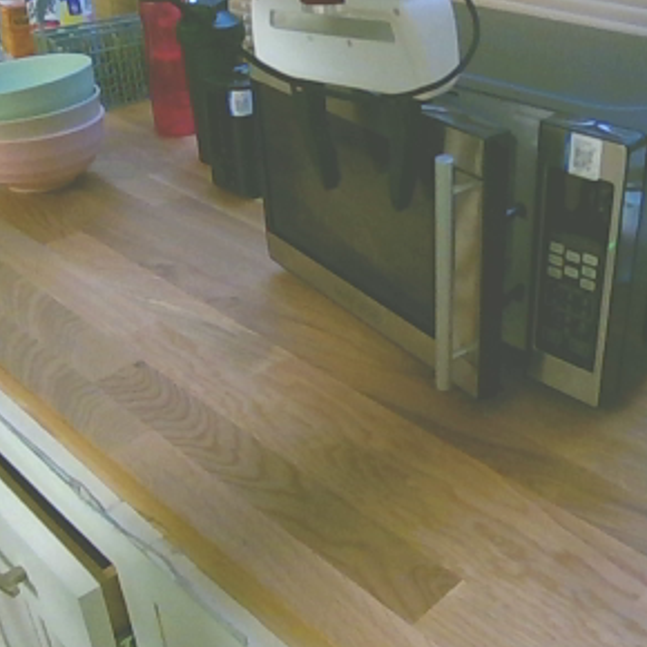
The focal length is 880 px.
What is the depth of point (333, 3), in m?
0.64
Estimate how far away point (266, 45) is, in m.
0.72
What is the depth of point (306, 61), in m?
0.70
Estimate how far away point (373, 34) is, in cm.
63.5
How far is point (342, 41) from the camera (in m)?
0.66
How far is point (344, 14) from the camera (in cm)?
65.0
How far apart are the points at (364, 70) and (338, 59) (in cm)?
2.9
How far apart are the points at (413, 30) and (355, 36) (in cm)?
6.6
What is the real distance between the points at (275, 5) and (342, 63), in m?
0.08
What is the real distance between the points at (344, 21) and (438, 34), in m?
0.08
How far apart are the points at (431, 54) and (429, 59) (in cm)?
0.4
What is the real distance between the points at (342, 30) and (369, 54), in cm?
3.1
